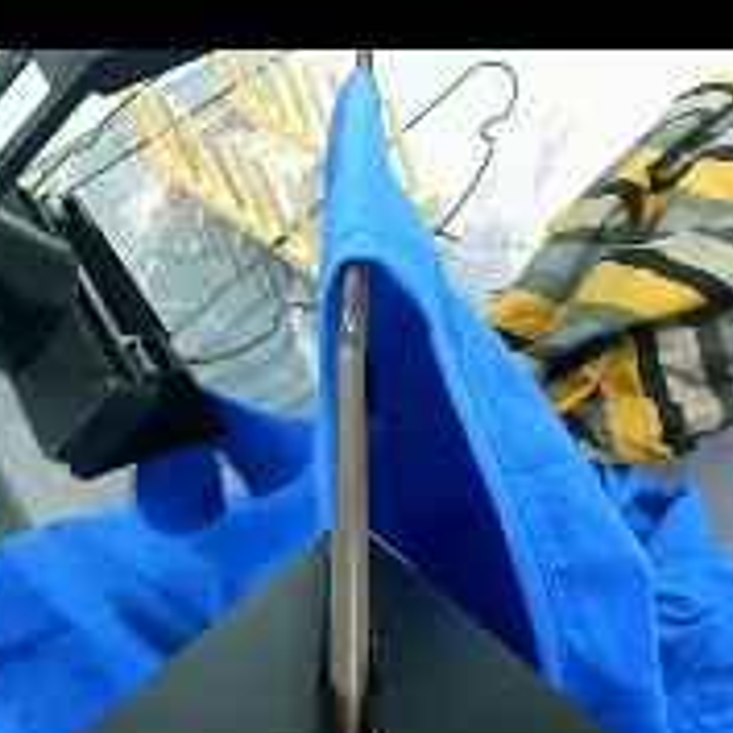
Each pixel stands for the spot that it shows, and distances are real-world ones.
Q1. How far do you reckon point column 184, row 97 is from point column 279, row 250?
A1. 34.5 centimeters

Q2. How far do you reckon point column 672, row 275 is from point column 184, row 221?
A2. 48.1 centimeters

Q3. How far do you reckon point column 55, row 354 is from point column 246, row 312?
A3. 41.7 centimeters

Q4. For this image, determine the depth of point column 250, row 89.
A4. 103.8 centimeters

